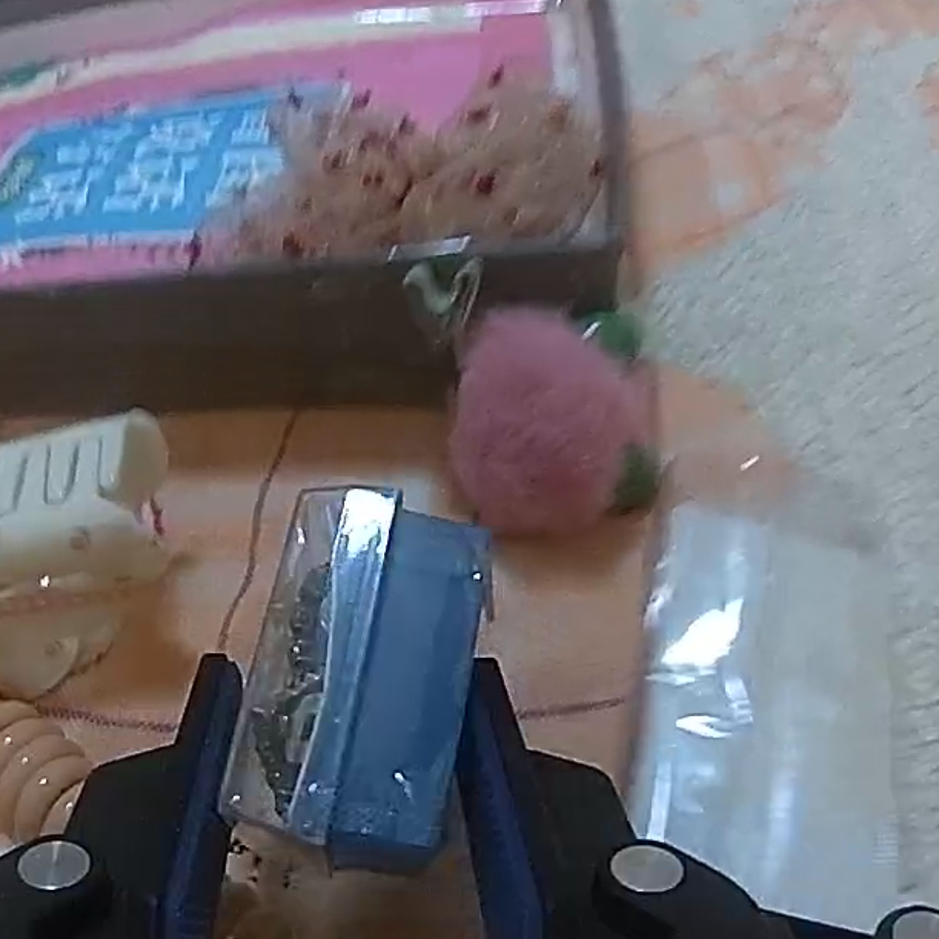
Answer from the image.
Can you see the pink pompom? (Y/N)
Y
